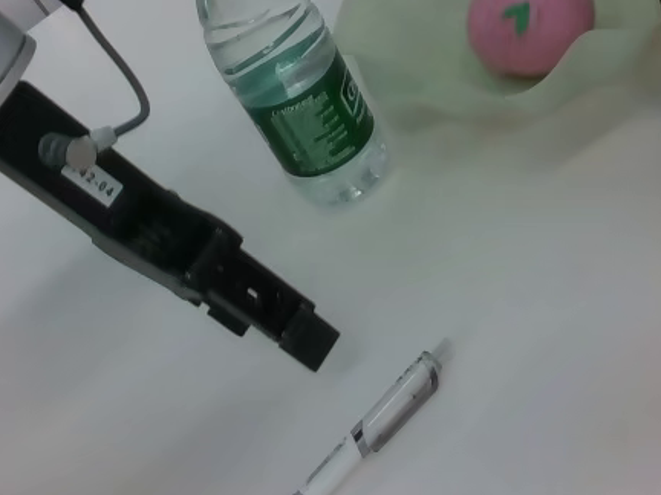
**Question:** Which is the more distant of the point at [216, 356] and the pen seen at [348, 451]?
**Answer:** the point at [216, 356]

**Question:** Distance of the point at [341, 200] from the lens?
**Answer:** 52 cm

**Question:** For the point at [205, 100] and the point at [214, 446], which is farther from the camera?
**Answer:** the point at [205, 100]

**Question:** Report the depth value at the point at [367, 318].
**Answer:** 46 cm

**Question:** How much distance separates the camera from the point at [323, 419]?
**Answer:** 43 cm

